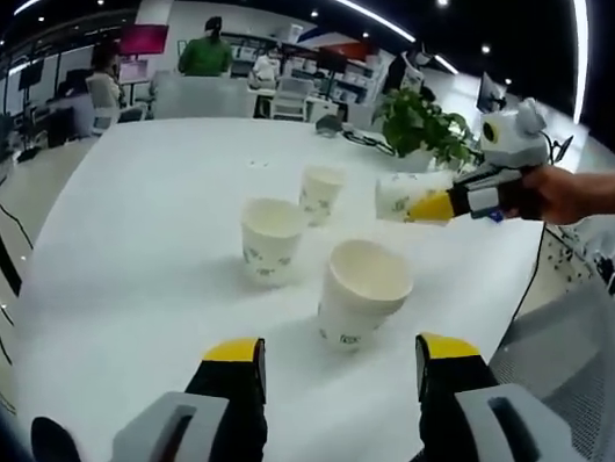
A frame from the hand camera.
Prompt: Tell me if the point at (364,36) is nearer to the camera than 200 cm. Answer yes or no.
Response: no

Prompt: The point at (340,170) vs the point at (455,320), which is nearer the lens?
Response: the point at (455,320)

Prompt: How much farther than the point at (519,177) is the point at (143,129) from the camera?
Response: about 52.8 cm

Prompt: What is the distance between the point at (340,170) and the point at (364,36), measured point to point?
Response: about 595.1 cm

